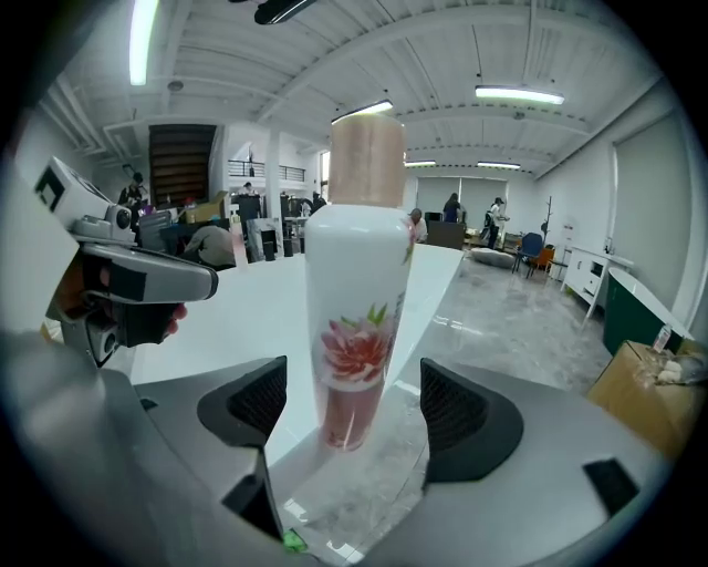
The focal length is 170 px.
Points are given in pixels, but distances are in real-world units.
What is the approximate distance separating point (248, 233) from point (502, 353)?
3.759 m

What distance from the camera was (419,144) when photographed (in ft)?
11.621

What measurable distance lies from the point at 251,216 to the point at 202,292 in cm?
351.3

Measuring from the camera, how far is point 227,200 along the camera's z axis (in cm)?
244.6

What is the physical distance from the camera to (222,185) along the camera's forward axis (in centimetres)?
227.7

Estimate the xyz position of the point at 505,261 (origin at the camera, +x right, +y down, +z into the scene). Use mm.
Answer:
(2945, -369, 2610)

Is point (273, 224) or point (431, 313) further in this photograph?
point (273, 224)

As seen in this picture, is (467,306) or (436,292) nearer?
(436,292)

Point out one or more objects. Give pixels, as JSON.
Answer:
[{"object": "bottle", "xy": [361, 299]}]

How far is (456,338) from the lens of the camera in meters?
1.051

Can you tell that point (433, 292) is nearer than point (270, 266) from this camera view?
Yes

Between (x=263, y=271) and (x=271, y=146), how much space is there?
351.5cm

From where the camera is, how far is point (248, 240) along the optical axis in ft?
9.254

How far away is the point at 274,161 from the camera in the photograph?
2.715m

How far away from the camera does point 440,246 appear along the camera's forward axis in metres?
2.072

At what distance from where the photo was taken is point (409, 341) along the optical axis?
0.268m

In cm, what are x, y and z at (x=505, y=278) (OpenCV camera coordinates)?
(242.9, -3.6, 216.2)

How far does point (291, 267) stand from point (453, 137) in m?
4.731
